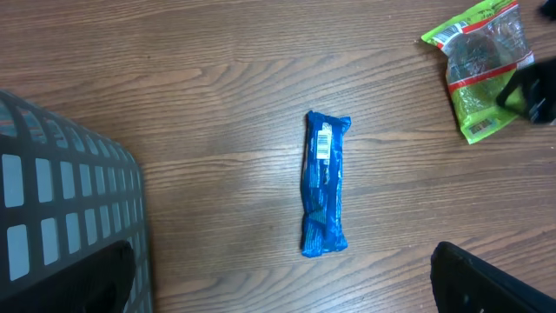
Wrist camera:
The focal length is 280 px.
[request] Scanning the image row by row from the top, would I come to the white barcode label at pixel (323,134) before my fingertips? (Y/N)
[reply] Y.
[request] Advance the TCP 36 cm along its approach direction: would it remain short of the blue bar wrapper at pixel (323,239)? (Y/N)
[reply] N.
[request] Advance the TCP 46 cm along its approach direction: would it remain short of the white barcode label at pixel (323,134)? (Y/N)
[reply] N.
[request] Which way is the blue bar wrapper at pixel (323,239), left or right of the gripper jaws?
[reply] right
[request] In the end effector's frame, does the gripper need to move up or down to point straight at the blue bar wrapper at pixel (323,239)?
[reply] down
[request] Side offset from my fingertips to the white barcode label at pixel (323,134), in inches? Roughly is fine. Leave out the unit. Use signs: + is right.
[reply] +2
